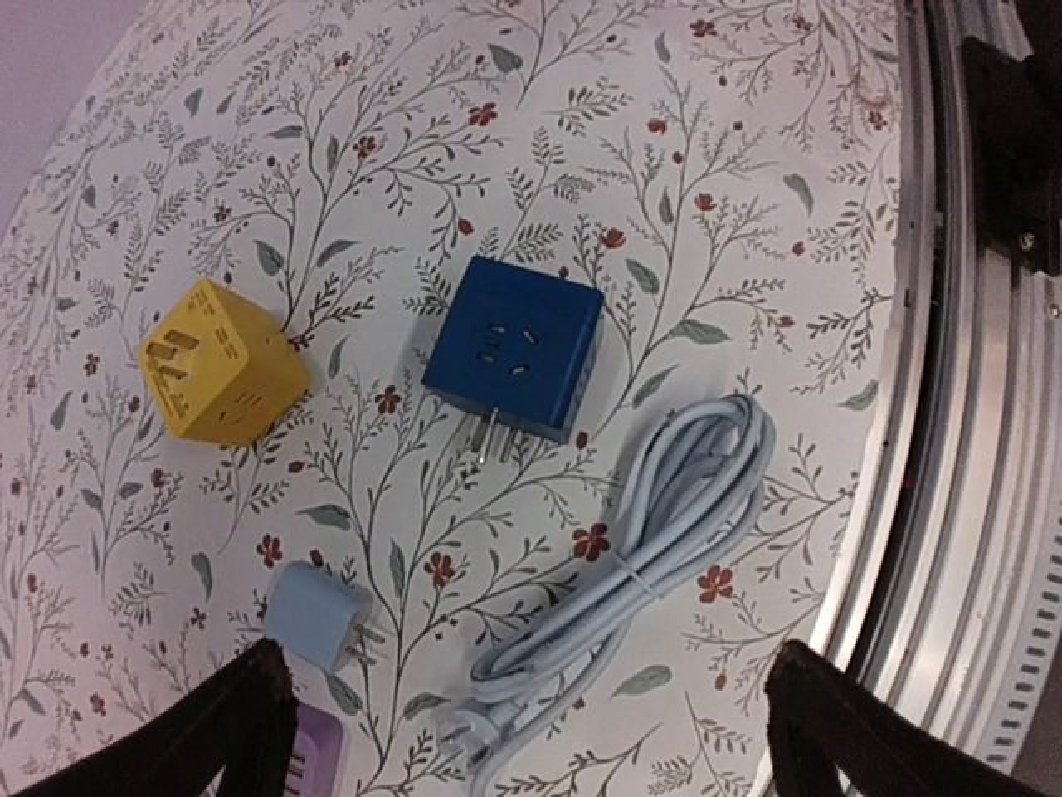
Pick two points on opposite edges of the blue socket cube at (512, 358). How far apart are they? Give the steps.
True size ≈ 5.7 cm
Edge pixels: (495, 409), (540, 275)
Size in the image = sqrt((540 - 495)^2 + (409 - 275)^2) = 141 px
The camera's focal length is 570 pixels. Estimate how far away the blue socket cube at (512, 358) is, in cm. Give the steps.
Distance from the camera = focal length * true size / size in the image = 570 * 5.7 / 141 = 23.0 cm
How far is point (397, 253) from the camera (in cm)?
30.1
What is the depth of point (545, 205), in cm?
29.7
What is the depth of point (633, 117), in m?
0.303
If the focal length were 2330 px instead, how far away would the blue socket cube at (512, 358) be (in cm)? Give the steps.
Distance from the camera = focal length * true size / size in the image = 2330 * 5.7 / 141 = 94.2 cm
